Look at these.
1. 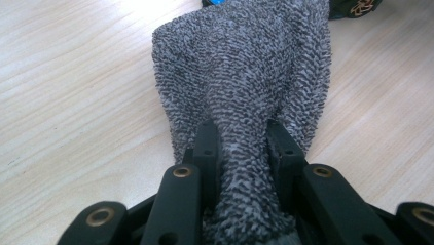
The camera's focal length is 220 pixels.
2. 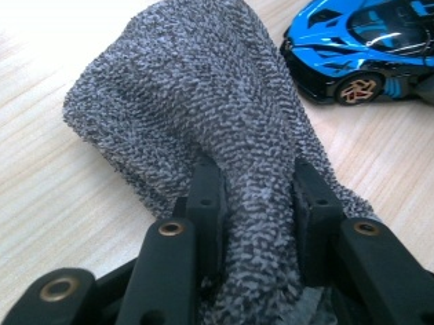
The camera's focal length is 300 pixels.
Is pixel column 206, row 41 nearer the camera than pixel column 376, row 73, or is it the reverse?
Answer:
pixel column 206, row 41
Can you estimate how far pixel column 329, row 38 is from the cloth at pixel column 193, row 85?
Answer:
9.8 centimeters
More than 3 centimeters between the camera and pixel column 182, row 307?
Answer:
yes
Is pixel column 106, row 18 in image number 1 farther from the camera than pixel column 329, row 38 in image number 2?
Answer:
yes
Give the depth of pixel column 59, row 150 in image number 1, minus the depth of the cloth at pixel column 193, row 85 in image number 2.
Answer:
4.4 centimeters
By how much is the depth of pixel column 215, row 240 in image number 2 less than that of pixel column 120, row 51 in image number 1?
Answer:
9.6 centimeters
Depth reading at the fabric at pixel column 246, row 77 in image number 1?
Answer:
9.1 centimeters
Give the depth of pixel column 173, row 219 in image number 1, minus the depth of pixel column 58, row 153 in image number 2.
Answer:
-9.2 centimeters
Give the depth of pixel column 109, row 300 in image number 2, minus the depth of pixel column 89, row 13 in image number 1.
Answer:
-12.3 centimeters
